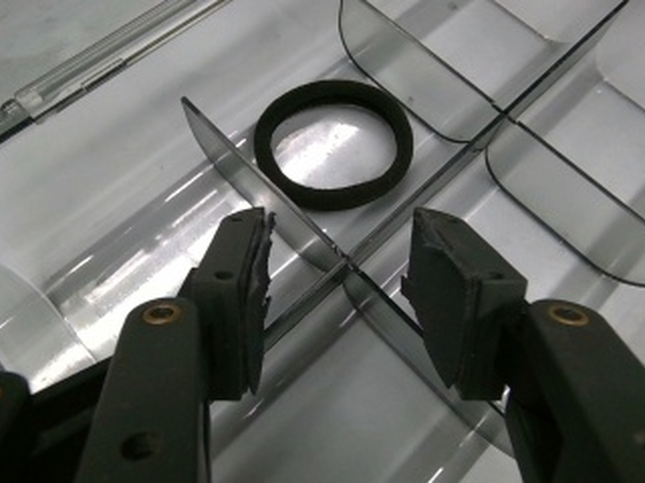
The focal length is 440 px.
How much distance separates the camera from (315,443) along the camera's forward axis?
0.107m

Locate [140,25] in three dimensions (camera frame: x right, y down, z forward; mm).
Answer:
(-63, -75, 148)

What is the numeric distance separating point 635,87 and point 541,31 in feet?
0.124

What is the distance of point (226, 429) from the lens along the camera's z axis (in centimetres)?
10.6

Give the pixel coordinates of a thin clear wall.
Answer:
[285, 212]

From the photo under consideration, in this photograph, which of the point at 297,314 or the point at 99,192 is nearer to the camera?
the point at 297,314

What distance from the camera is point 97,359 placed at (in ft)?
0.362

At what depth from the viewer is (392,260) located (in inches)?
4.89

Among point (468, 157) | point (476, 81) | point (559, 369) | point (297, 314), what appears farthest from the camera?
point (476, 81)

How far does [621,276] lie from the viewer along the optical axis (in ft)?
0.409

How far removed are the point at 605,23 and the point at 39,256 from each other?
175mm

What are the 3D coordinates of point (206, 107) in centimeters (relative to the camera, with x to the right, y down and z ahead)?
(-3.7, -4.3, 13.9)

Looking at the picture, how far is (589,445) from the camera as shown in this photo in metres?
0.041

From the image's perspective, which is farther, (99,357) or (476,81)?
(476,81)

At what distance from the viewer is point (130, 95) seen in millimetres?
139

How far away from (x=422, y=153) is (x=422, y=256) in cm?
6.5

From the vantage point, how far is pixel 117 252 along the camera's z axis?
120 millimetres

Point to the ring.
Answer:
(333, 143)
